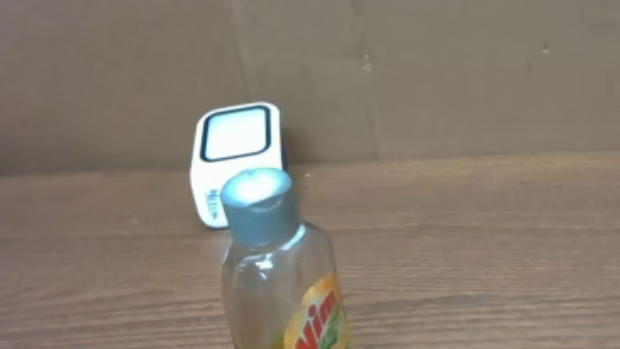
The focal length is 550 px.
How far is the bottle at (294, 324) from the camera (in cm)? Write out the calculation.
True size ~ 5.0 cm
Edge pixels: (235, 338), (342, 313)
Size in the image = sqrt((342 - 235)**2 + (338 - 313)**2) = 110 px
Distance = focal length * true size / size in the image = 550 * 5.0 / 110 = 25.0 cm
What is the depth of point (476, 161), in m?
0.62
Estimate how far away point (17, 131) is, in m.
0.77
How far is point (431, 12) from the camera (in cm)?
57.2
